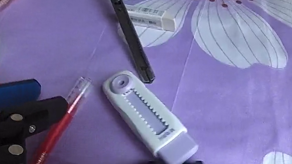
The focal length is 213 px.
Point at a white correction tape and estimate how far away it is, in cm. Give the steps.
Pixel: (150, 116)
Edge pixels: (133, 132), (164, 105)
Apparent size = sqrt((164 - 133)^2 + (132 - 105)^2) = 41 px
Actual size: about 2.5 cm
Depth = focal length * actual size / apparent size = 213 * 2.5 / 41 = 13.0 cm
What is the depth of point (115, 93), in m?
0.136
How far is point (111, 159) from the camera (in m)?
0.132
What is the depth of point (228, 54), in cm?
16.3
